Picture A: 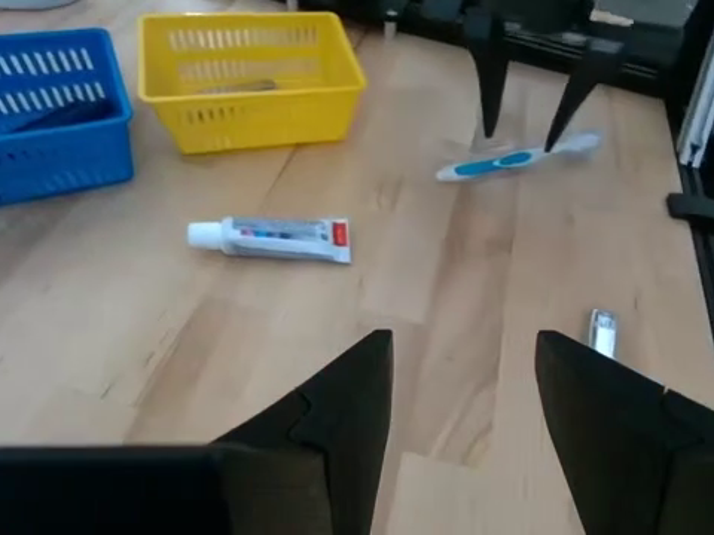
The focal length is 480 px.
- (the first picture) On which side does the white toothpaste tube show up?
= left
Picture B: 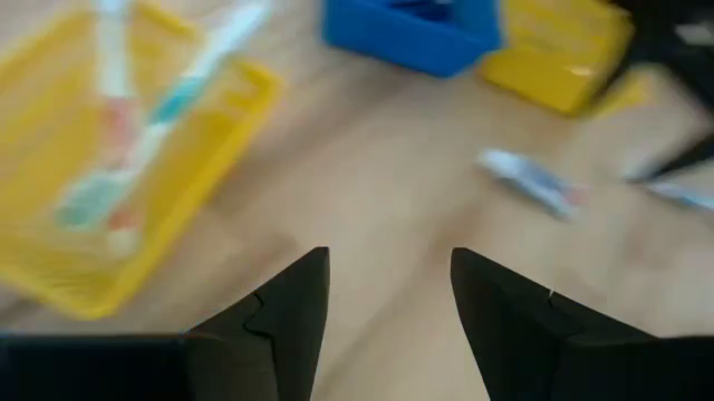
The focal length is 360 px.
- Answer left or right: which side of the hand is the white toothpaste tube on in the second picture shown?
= right
